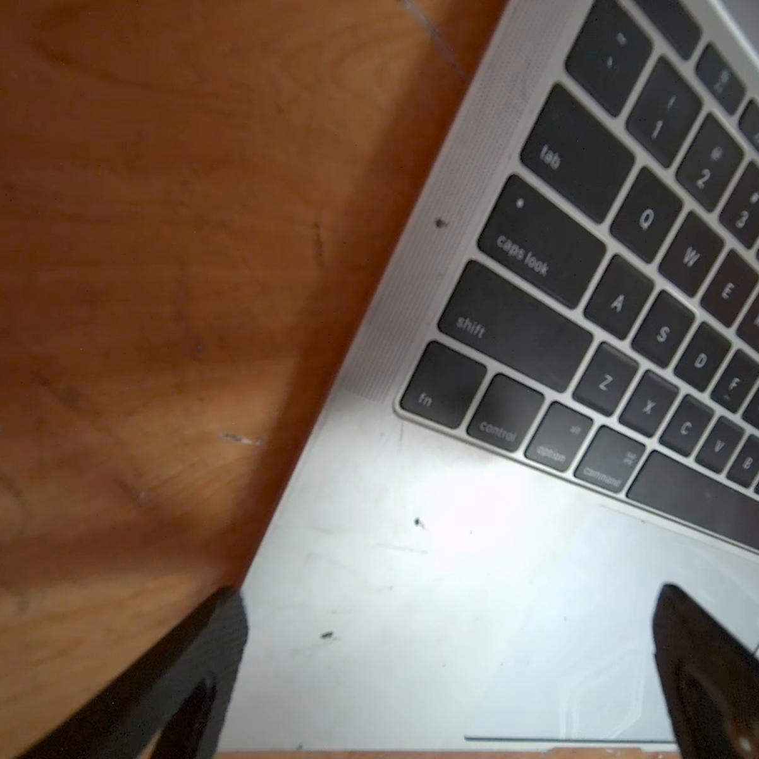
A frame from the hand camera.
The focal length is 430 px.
What's the tool-frame vertical offset between the gripper's line and the trackpad at (583, 623) in cm? Format: JSON Use signs: + is up.
Answer:
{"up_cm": -4.9}
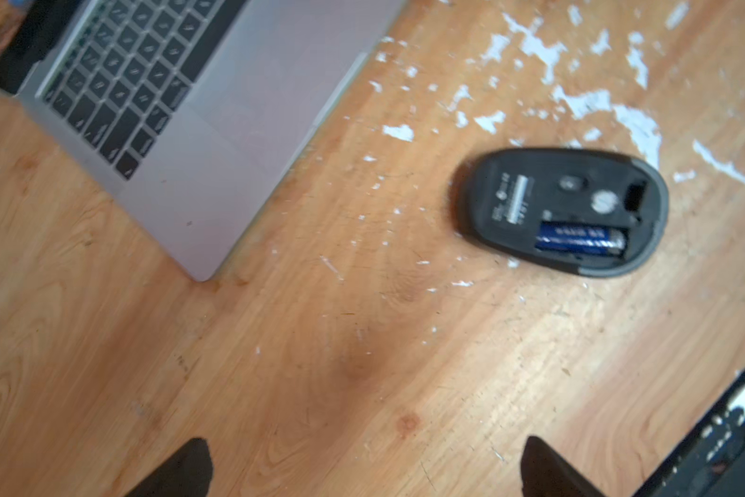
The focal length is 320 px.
What's the tool-frame vertical offset between the gripper's line and the laptop in cm? Format: JSON Count up as positive.
Answer:
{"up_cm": 5.3}
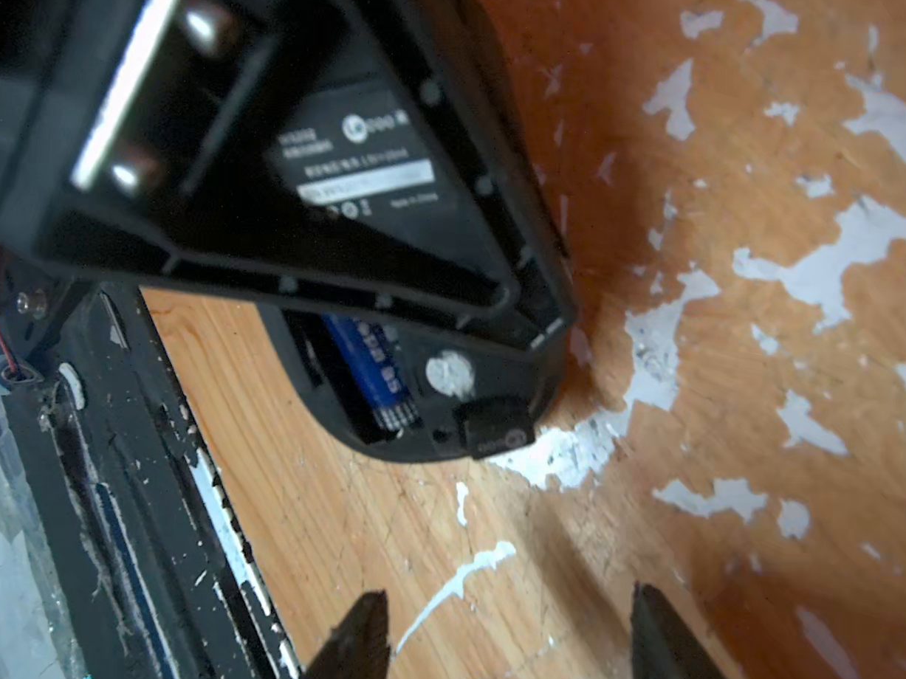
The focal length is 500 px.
What's the tool-frame vertical offset between the gripper's line and the wireless mouse receiver in cm? Format: JSON Positive means up.
Answer:
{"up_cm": 2.5}
